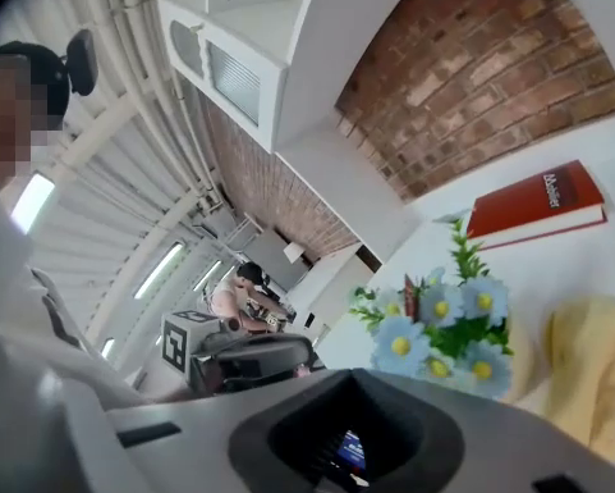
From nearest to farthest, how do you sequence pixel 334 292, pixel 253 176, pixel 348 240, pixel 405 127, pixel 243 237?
pixel 405 127
pixel 334 292
pixel 348 240
pixel 253 176
pixel 243 237

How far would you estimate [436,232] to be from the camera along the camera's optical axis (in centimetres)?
48.6

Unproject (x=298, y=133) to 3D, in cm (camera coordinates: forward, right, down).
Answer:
(61.9, -4.0, -37.3)

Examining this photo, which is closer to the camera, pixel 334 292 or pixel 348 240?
pixel 334 292

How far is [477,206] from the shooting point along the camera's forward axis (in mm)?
336

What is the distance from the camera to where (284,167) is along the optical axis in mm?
1318

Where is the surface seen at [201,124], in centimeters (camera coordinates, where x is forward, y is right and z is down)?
(175.6, -108.2, -120.5)

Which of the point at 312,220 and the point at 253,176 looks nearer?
the point at 312,220

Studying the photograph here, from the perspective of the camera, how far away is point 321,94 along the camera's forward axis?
0.49 meters

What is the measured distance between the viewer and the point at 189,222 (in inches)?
140.83

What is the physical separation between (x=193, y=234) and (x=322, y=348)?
437.3cm

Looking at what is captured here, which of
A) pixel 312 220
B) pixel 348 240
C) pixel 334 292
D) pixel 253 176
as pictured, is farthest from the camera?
pixel 253 176

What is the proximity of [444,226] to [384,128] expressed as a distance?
39.2 centimetres

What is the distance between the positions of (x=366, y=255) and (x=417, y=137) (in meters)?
0.85

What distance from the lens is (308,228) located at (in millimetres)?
1850

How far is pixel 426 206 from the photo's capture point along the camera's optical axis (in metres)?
0.58

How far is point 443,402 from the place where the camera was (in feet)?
0.15

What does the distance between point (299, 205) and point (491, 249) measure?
143.4 centimetres

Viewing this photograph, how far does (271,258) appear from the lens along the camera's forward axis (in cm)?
257.7

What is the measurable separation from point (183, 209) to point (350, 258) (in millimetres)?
2929

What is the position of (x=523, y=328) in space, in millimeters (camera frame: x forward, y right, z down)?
(127, 250, 90)

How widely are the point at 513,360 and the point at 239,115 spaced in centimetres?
81.4

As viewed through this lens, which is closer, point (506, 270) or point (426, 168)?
point (506, 270)
